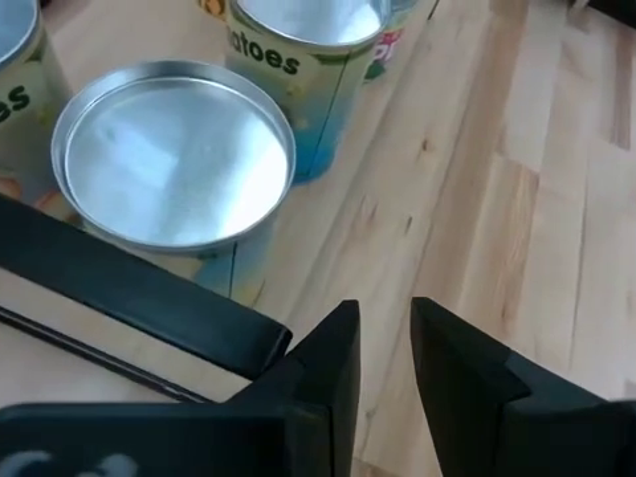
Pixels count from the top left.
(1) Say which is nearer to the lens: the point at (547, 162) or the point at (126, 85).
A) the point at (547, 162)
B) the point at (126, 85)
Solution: B
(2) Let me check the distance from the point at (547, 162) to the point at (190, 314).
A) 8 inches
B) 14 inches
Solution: B
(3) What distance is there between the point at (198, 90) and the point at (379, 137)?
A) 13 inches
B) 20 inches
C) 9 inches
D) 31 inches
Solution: C
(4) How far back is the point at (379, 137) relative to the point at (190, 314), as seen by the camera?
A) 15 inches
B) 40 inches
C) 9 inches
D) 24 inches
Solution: C
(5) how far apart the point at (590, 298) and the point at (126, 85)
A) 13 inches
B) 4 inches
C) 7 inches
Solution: A
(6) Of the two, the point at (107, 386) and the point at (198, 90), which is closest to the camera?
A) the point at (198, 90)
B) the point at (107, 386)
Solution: A
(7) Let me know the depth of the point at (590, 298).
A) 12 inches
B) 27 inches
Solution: A
